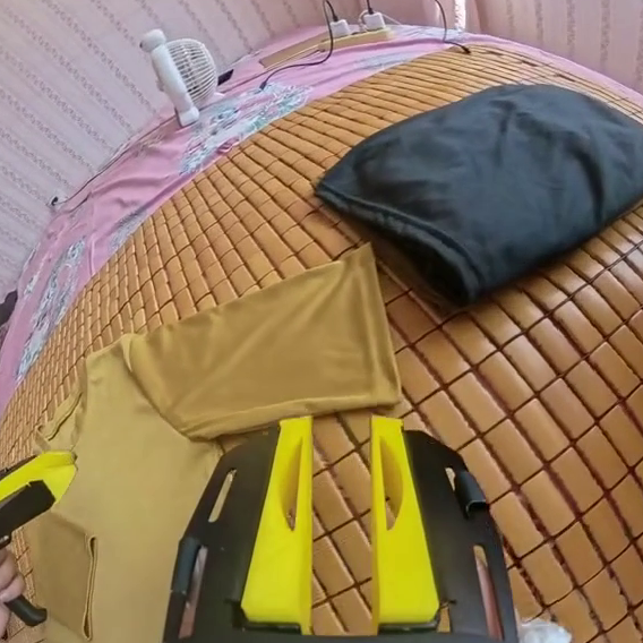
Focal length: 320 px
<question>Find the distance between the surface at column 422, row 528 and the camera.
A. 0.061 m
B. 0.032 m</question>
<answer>A.</answer>
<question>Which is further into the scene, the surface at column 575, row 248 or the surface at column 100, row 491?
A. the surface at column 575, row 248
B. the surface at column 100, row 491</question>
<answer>B.</answer>
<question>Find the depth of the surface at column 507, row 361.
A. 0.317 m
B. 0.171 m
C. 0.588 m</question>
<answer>B.</answer>
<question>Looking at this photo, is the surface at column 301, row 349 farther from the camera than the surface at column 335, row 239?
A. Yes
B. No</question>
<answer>B.</answer>
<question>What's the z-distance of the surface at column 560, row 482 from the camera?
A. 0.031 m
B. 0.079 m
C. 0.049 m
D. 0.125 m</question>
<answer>D.</answer>
